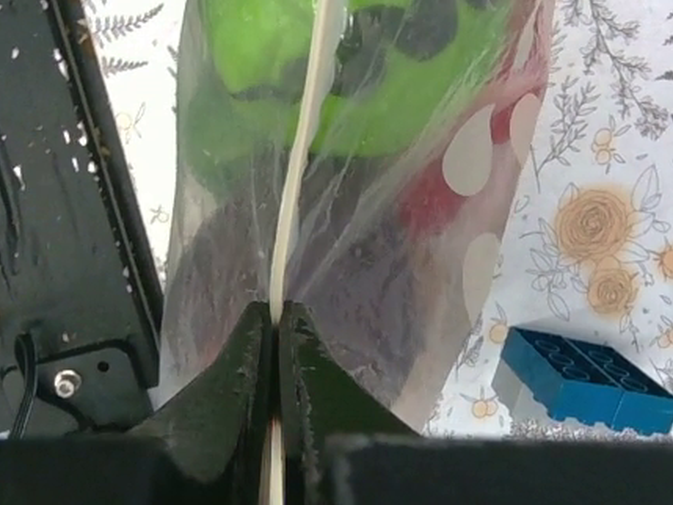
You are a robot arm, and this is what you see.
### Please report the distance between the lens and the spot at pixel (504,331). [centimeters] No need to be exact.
39 centimeters

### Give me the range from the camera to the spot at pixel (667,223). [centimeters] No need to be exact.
39 centimeters

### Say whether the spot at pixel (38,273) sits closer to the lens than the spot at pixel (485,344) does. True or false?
True

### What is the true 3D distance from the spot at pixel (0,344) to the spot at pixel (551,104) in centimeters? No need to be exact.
31 centimeters

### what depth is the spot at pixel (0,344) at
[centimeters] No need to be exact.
34 centimeters

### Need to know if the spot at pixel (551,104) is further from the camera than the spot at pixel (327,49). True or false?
True

